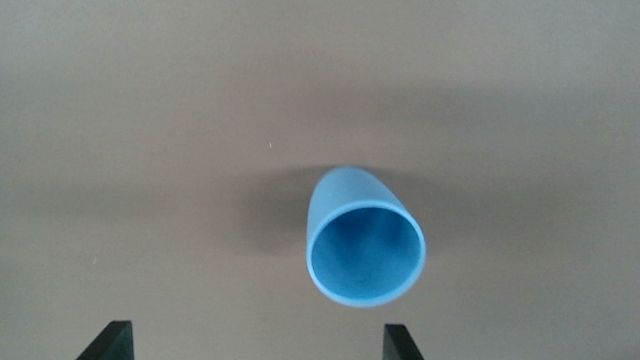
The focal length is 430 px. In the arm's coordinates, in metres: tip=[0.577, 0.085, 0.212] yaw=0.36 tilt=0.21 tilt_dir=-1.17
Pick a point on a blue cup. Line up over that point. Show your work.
Blue cup: pixel (367, 249)
Spot straight below the gripper: (272, 167)
Error right in the picture ≈ 0.076 m
Error up in the picture ≈ -0.057 m
Picture right, in the arm's axes = (cos(yaw), sin(yaw)) = (cos(0.36), sin(0.36)) = (0.936, 0.352)
Picture up, in the arm's axes = (-sin(yaw), cos(yaw)) = (-0.352, 0.936)
Move = error right × picture right + error up × picture up = 0.076 × (0.936, 0.352) + (-0.057) × (-0.352, 0.936) = (0.091, -0.027) m
New position = tip + move = (0.577, 0.085) + (0.091, -0.027) = (0.668, 0.058) m
Distance to move = √(0.091² + (-0.027)²) = 0.095 m
Lined up before moving (within 0.02 m)? 0.095 ≥ 0.02, so no
